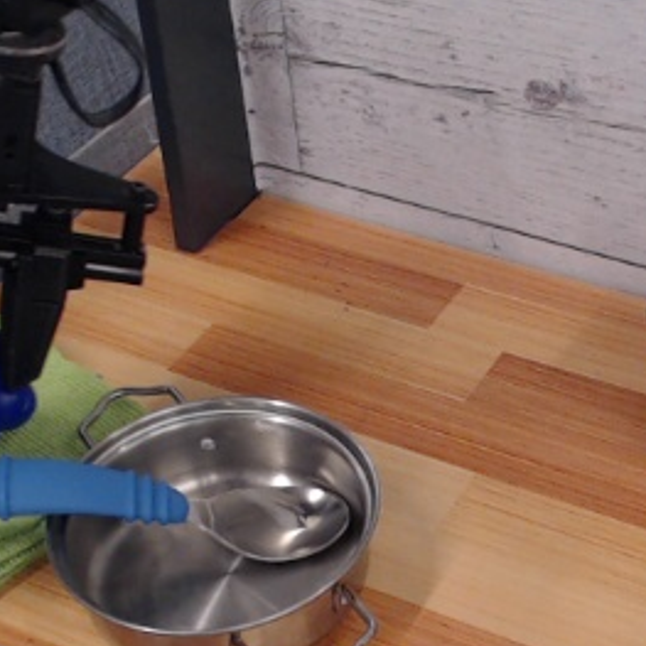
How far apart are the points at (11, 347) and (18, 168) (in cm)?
6.2
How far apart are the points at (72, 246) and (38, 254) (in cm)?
1.0
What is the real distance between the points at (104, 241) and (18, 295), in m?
0.031
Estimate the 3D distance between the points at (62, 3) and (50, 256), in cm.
7.2
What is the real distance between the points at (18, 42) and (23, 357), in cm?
9.9
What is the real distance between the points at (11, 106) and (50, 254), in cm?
4.5
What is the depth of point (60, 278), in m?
0.439
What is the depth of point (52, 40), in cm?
40.1
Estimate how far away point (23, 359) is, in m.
0.453
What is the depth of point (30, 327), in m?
0.447
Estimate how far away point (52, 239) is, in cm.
43.6
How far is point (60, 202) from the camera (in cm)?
42.9
